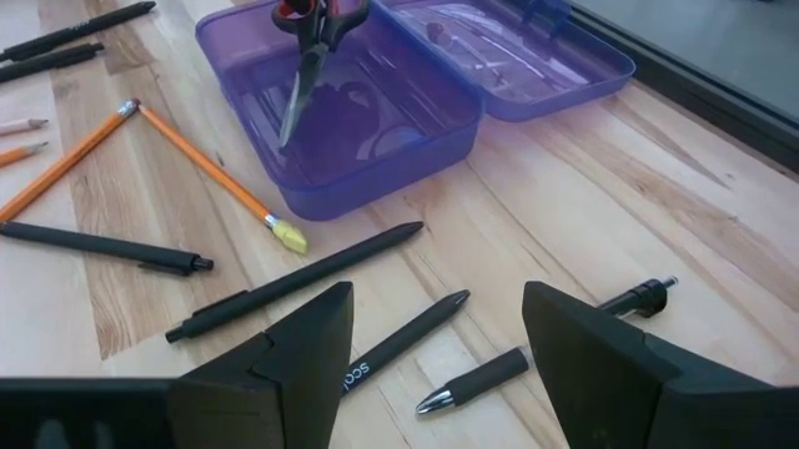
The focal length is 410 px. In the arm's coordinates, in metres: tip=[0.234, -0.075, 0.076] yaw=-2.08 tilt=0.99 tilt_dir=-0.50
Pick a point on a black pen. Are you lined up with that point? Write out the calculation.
Black pen: at (442, 311)
Where the gripper would land if lowered vertically: (429, 391)
Offset right in the picture ≈ 0.008 m
Offset up in the picture ≈ 0.038 m
Picture right, in the arm's axes = (cos(yaw), sin(yaw)) = (cos(-2.08), sin(-2.08)) = (-0.487, -0.873)
Picture up, in the arm's axes = (-sin(yaw), cos(yaw)) = (0.873, -0.487)
Move = offset right × picture right + offset up × picture up = 0.008 × (-0.487, -0.873) + 0.038 × (0.873, -0.487) = (0.029, -0.025) m
New position = tip + move = (0.234, -0.075) + (0.029, -0.025) = (0.263, -0.100) m
Length of the move = √(0.029² + (-0.025)²) = 0.038 m
Lined up (within 0.02 m)? 0.038 ≥ 0.02, so no
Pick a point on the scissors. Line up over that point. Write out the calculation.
Scissors: at (322, 26)
Where the gripper would land if lowered vertically: (429, 391)
Offset right in the picture ≈ -0.070 m
Offset up in the picture ≈ 0.240 m
Picture right, in the arm's axes = (cos(yaw), sin(yaw)) = (cos(-2.08), sin(-2.08)) = (-0.487, -0.873)
Picture up, in the arm's axes = (-sin(yaw), cos(yaw)) = (0.873, -0.487)
Move = offset right × picture right + offset up × picture up = -0.070 × (-0.487, -0.873) + 0.240 × (0.873, -0.487) = (0.244, -0.056) m
New position = tip + move = (0.234, -0.075) + (0.244, -0.056) = (0.478, -0.131) m
Length of the move = √(0.244² + (-0.056)²) = 0.250 m
Lined up before moving (within 0.02 m)? 0.250 ≥ 0.02, so no
